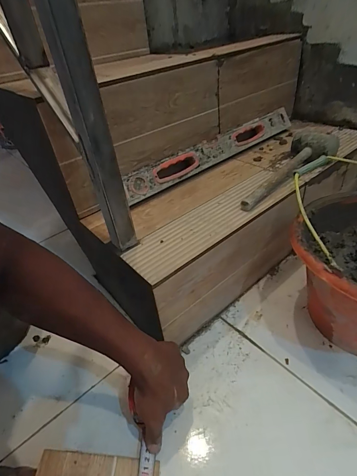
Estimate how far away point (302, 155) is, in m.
0.546
